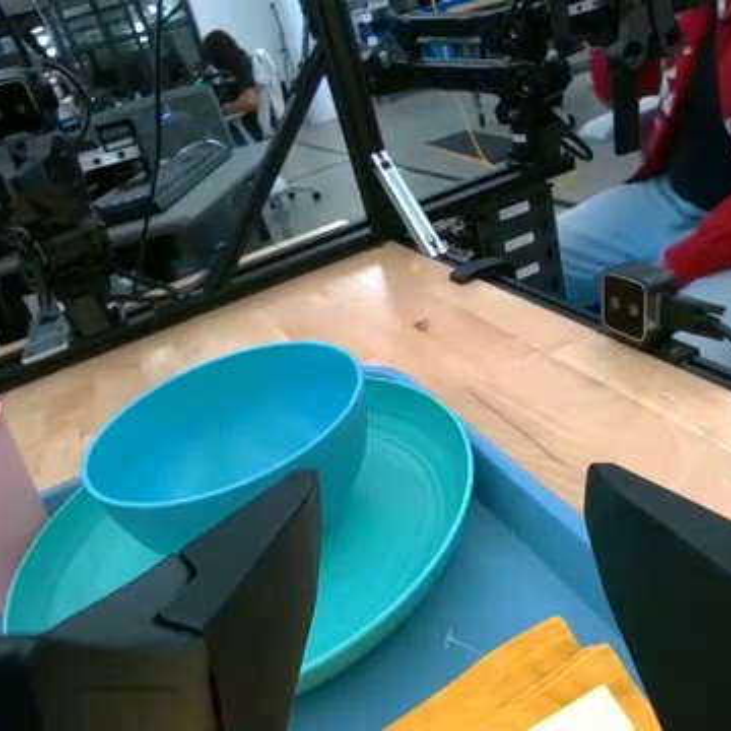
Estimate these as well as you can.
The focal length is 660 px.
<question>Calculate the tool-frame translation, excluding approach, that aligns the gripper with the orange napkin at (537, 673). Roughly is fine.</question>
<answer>44mm right and 129mm down</answer>
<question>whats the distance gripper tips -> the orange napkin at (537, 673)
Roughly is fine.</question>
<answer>Around 164mm</answer>
